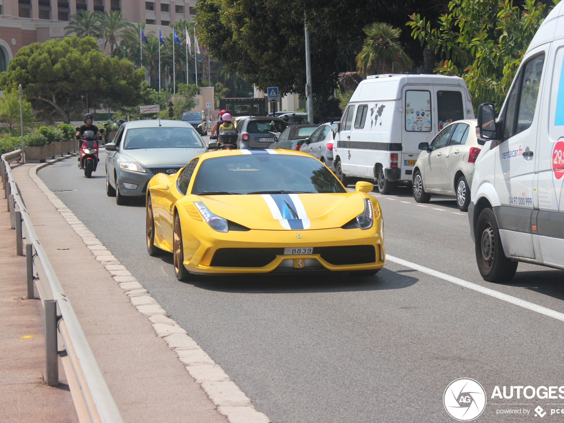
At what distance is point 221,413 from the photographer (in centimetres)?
428

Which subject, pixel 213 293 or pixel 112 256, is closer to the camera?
pixel 213 293

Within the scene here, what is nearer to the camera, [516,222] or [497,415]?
[497,415]

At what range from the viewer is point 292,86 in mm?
40561

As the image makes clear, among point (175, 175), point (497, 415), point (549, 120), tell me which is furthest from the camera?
point (175, 175)

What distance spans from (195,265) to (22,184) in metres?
15.9

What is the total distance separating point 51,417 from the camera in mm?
4259

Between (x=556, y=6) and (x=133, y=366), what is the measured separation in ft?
15.0

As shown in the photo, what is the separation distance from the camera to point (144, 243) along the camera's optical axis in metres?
10.9

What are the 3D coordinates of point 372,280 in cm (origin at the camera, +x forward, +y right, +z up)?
(820, 90, -69)

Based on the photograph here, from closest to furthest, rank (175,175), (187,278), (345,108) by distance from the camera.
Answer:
(187,278) < (175,175) < (345,108)

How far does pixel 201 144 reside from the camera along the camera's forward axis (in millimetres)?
17148

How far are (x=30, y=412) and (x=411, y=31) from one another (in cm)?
2956

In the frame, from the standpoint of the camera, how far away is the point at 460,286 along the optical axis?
781 cm

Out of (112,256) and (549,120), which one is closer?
(549,120)

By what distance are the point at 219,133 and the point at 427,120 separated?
4767 mm

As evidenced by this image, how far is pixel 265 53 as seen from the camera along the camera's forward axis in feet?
123

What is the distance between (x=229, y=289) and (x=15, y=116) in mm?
38124

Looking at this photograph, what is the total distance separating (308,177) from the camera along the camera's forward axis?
868cm

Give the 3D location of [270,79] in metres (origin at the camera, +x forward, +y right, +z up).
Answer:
(39.13, -0.53, 6.30)

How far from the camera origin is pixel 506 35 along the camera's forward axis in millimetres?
18806

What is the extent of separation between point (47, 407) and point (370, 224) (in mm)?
4157

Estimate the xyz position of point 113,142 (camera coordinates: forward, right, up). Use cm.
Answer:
(1770, -362, 148)
